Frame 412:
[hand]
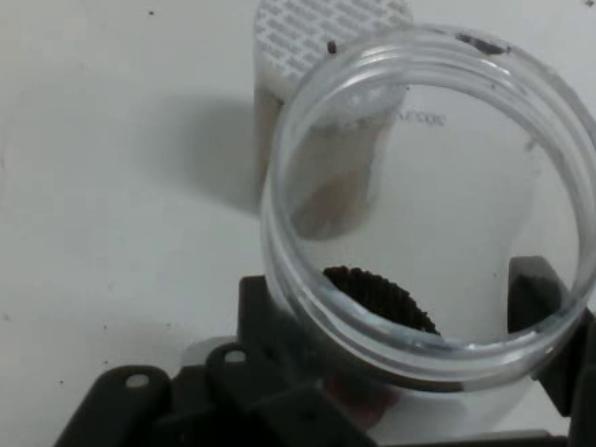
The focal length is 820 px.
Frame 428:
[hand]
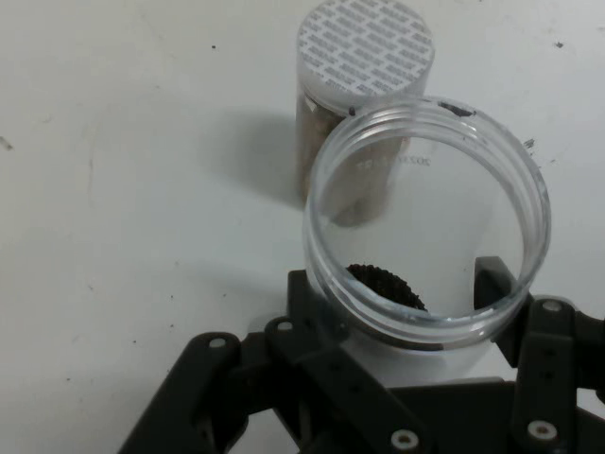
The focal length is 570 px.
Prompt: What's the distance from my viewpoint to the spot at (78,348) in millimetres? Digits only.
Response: 313

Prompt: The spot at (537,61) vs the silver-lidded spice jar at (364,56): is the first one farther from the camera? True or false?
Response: True

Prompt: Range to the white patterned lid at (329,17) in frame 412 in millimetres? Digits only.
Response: 327

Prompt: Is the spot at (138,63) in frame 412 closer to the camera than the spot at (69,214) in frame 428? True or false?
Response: False

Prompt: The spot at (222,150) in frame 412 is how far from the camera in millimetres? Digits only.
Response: 434

